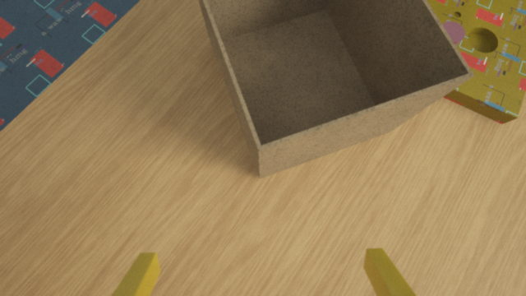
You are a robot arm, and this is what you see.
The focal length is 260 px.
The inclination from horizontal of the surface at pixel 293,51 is 0°.
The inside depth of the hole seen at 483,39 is 1.2 centimetres.
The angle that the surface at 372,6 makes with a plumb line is 0°.
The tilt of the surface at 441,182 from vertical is 90°.
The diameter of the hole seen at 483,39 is 3.9 centimetres.
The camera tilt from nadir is 15°.
